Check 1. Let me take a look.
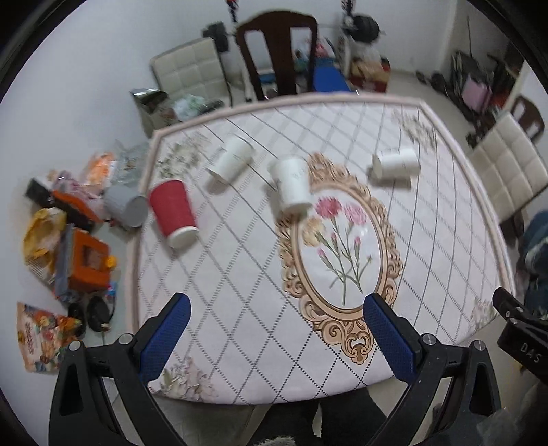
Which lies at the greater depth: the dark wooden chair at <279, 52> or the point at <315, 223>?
the dark wooden chair at <279, 52>
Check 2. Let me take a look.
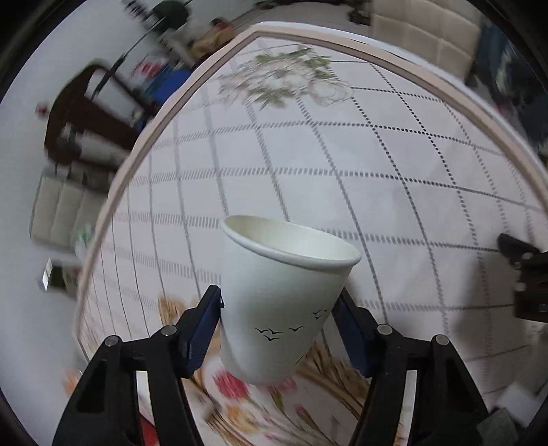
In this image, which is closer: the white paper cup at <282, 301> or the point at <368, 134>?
the white paper cup at <282, 301>
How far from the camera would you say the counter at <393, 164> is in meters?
0.172m
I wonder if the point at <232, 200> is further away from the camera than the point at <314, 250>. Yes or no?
yes
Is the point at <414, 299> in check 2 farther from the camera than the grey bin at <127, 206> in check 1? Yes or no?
no
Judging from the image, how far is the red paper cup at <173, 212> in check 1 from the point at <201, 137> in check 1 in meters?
0.263m
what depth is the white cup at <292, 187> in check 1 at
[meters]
0.335m
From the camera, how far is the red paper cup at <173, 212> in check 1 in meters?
0.334m
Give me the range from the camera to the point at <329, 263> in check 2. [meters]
0.077m
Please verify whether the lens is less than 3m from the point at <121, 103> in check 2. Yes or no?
yes
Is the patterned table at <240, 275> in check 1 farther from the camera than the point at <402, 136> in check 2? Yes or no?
yes
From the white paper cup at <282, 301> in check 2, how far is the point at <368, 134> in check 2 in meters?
0.187m
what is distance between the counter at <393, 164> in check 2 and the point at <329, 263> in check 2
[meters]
0.153m
